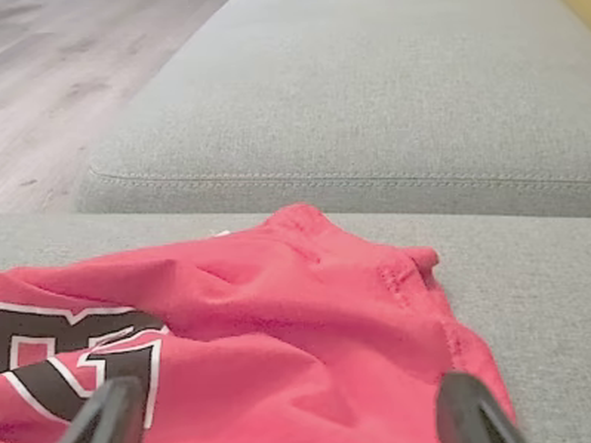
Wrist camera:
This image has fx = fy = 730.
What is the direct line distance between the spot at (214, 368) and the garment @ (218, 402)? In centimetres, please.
About 1.2 centimetres, straight-line.
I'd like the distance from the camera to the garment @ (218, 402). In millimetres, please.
256 millimetres or so.
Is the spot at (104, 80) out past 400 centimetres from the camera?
No.
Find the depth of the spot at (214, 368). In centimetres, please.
25.8 centimetres or so.
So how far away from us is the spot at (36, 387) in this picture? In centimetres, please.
Roughly 24.4 centimetres.
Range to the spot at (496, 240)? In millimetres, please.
411 millimetres, roughly.
